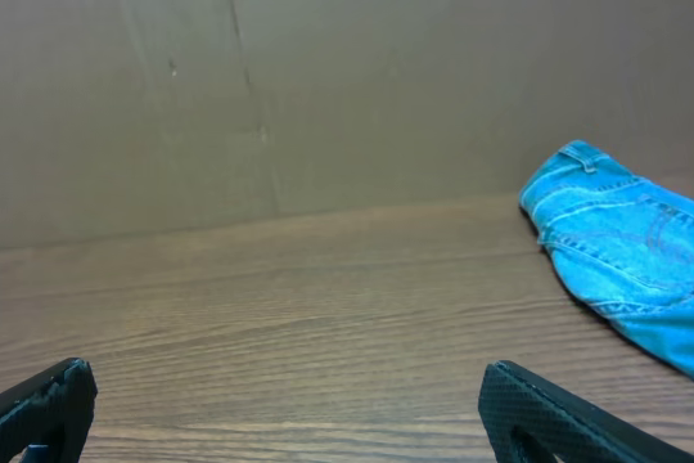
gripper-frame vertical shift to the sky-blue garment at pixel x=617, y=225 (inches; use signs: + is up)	-3.6
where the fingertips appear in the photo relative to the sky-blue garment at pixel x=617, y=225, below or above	below
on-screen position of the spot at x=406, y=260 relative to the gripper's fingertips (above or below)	above
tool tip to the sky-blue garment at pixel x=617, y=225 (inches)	17.5
